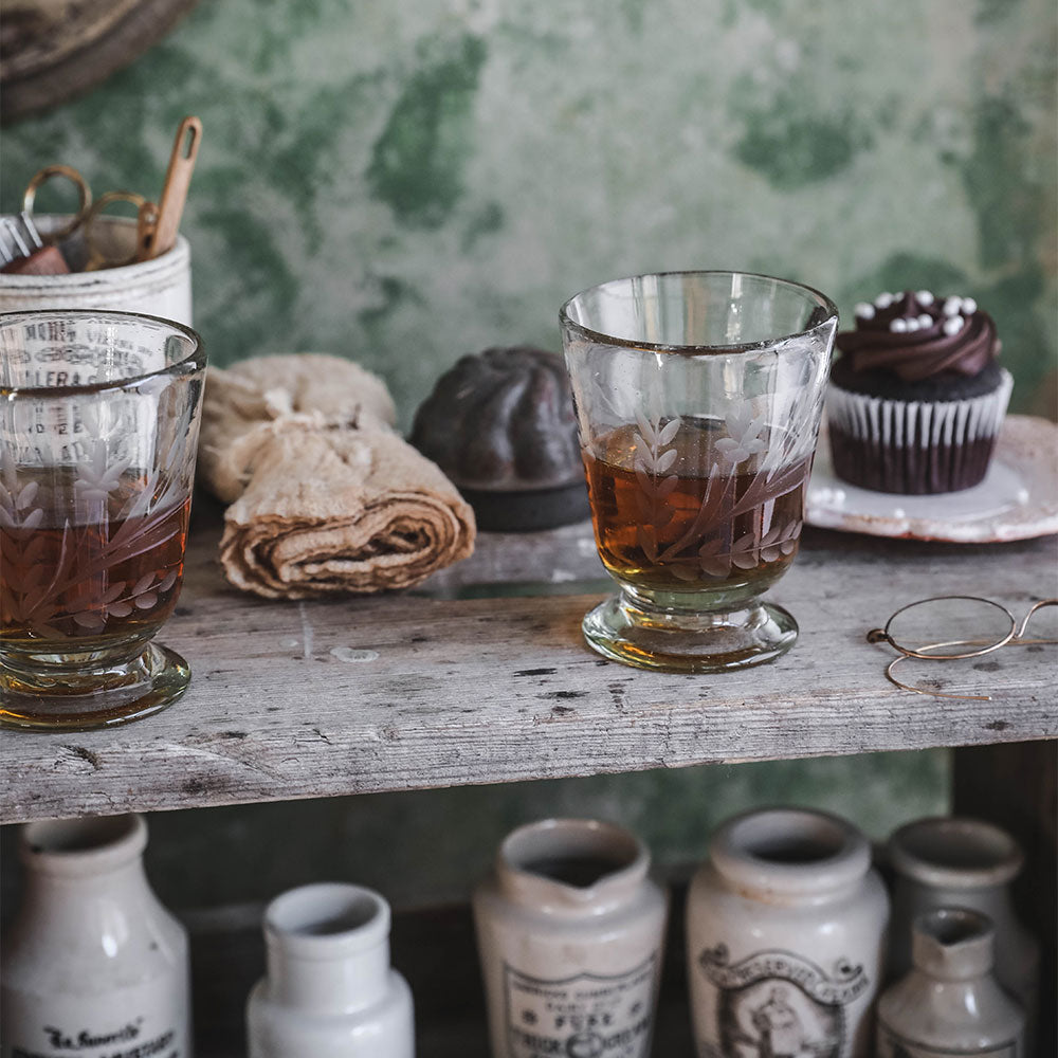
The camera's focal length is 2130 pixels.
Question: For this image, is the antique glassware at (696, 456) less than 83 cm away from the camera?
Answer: Yep

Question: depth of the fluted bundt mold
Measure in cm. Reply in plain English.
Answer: The camera is separated from the fluted bundt mold by 76.9 cm.

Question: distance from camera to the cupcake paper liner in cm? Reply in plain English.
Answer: The distance between the lens and the cupcake paper liner is 76.8 cm.

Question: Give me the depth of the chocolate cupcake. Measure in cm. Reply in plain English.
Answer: The camera sees the chocolate cupcake at a depth of 77.3 cm.

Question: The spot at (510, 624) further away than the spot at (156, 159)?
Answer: Nope

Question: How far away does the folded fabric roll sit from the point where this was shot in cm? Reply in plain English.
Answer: The camera depth at the folded fabric roll is 71.3 cm.

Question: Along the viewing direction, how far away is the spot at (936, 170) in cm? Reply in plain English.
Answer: The estimated depth of the spot at (936, 170) from the camera is 94.6 cm.

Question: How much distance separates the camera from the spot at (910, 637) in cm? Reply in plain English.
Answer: The spot at (910, 637) sits 69.4 cm from the camera.

